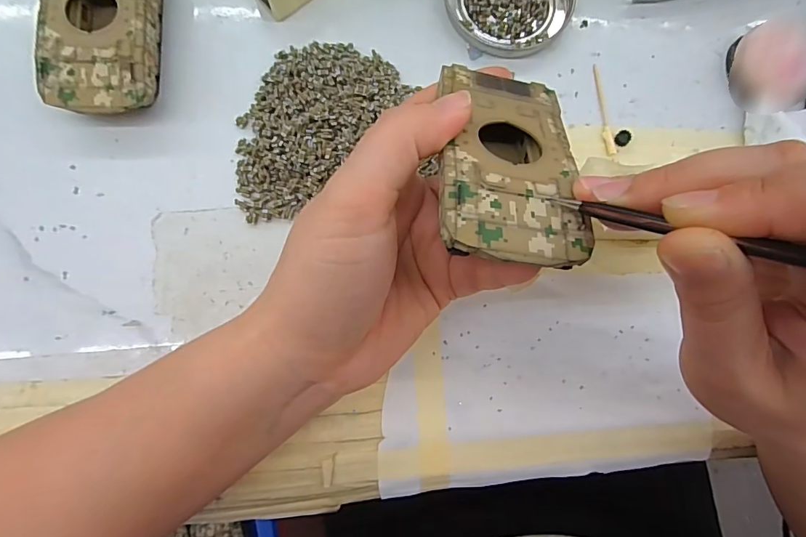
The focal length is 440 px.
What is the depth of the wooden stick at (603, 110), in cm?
26.7
